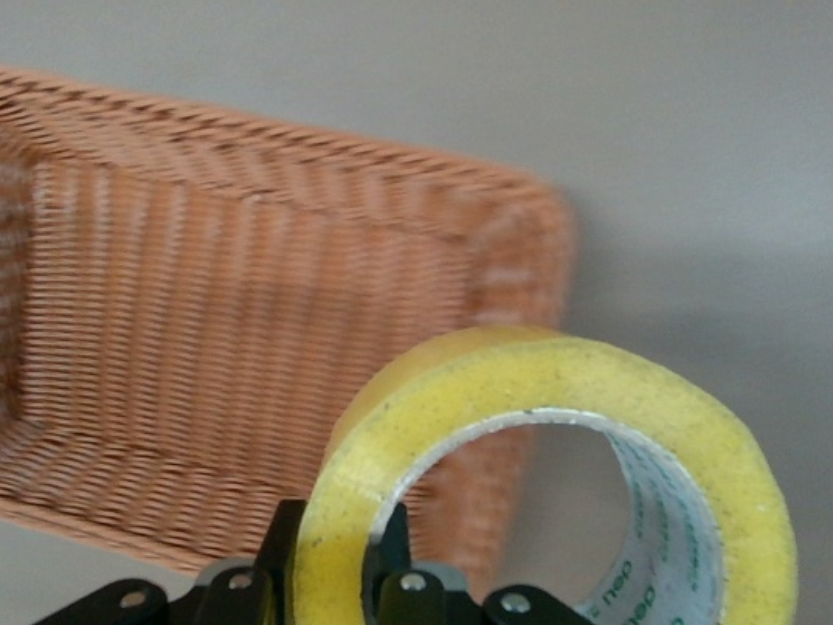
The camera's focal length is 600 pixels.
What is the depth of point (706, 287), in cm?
32.1
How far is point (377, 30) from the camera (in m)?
0.320
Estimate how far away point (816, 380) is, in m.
0.321
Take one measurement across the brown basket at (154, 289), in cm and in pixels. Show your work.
True size ≈ 24.0 cm
Opposite edges: (160, 561), (252, 116)
Apparent size = √((252 − 160)² + (561 − 116)²) = 454 px
